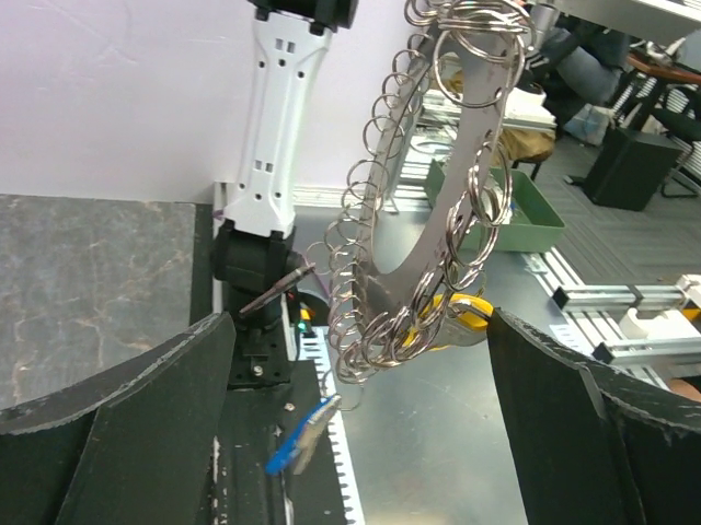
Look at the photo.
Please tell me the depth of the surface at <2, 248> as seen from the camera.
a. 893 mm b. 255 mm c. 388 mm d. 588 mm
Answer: d
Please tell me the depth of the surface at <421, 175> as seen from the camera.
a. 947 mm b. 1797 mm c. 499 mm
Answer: a
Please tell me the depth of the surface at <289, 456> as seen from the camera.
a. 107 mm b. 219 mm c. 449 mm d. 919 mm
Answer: c
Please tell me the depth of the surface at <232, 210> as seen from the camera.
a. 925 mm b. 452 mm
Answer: b
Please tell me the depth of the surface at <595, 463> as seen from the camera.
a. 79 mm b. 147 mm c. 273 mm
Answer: a
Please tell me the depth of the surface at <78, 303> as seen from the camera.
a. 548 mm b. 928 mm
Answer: a
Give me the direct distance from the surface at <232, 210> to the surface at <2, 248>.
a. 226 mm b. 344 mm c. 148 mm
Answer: b
